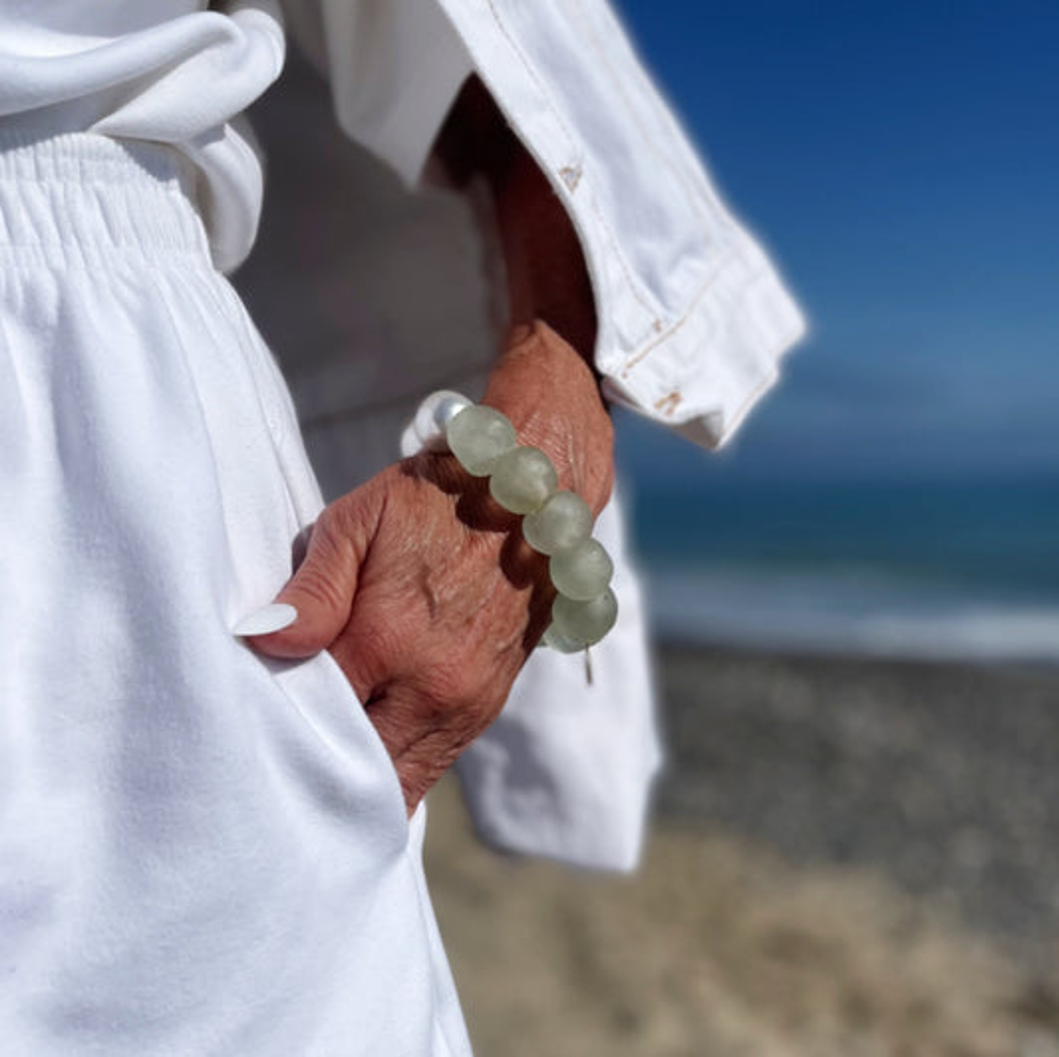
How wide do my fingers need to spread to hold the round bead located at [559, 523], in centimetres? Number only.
1.8
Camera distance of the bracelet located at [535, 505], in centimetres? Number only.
55.5
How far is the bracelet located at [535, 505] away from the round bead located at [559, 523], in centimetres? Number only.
0.8
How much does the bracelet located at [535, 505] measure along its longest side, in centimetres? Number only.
7.7
